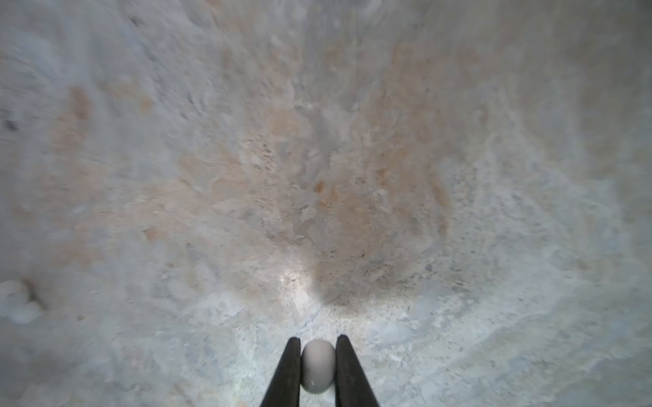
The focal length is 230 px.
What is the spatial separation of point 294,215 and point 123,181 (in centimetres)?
8.8

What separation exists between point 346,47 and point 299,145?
3.8 centimetres

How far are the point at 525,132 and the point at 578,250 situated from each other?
0.170 feet

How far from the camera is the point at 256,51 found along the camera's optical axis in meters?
0.089

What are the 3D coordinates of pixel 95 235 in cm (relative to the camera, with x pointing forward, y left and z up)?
(12.6, 12.2, -1.0)

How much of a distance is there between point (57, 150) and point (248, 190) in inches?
3.95

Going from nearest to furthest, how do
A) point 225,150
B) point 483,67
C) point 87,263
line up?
point 483,67, point 225,150, point 87,263

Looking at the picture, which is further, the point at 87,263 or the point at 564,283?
the point at 87,263

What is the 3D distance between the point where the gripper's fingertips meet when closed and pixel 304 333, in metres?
0.031

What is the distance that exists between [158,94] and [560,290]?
19.1 cm

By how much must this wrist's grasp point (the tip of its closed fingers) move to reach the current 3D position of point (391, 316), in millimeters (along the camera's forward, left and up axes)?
(19, -37, 4)

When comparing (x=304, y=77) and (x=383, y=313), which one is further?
(x=383, y=313)

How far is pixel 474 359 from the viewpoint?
11.4cm

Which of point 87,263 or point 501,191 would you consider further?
point 87,263

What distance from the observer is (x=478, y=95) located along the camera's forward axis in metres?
0.083

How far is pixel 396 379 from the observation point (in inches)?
4.88

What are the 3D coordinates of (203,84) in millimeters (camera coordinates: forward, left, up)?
(95, 47, 51)

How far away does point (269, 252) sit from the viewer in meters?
0.113

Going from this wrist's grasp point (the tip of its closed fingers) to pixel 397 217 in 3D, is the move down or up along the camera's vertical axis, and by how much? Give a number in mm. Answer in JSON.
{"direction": "up", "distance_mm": 50}

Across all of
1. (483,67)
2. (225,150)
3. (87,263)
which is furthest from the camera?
(87,263)

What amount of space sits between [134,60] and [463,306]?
7.00 inches

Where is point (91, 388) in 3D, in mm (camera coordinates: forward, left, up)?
(168, 166, -119)

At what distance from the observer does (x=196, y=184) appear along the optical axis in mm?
109

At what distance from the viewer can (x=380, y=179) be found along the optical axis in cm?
9.6

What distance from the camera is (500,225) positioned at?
0.094 m

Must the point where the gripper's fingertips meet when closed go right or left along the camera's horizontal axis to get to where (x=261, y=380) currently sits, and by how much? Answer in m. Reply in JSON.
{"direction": "left", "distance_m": 0.033}

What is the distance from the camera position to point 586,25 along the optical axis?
0.074 meters
